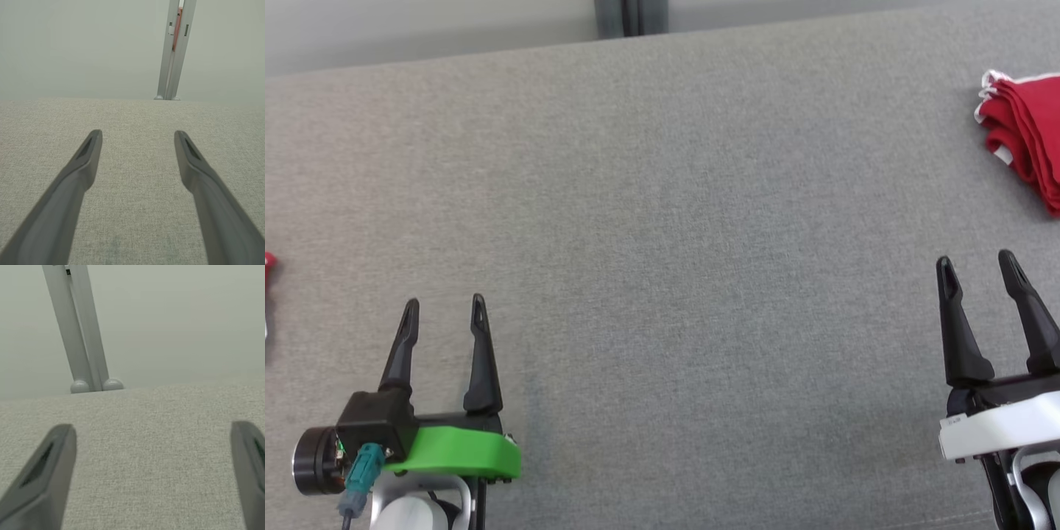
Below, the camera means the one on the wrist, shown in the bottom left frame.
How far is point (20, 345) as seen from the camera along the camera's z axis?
765 millimetres

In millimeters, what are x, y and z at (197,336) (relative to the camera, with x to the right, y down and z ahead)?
(120, -110, 712)

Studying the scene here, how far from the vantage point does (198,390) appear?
0.434 m

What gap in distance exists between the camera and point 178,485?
0.978 ft

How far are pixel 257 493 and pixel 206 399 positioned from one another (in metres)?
0.331

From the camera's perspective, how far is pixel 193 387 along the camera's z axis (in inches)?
17.51

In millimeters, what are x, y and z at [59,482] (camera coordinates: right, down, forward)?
(-17, 20, 93)

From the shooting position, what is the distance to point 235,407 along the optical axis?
1.268 ft

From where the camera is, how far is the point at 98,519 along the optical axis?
28.0cm

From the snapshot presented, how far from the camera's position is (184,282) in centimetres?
66.6

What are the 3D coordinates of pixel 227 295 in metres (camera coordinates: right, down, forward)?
(0.164, -0.174, 0.671)

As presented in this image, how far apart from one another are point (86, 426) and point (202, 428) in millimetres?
117

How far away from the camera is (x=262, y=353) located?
716mm

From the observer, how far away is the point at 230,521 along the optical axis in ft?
0.856

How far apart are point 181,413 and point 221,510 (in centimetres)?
13.7
